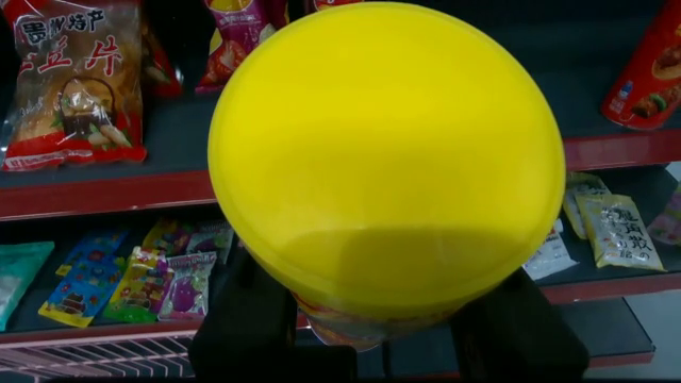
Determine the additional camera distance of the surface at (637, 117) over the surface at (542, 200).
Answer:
0.338 m.
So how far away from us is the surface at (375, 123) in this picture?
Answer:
0.069 m.
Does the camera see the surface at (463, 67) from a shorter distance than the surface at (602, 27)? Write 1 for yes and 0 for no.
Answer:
1
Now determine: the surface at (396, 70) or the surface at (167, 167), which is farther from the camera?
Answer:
The surface at (167, 167).
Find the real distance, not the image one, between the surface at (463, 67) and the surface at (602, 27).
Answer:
0.699 m.
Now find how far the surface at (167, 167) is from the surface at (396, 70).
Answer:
0.389 m.
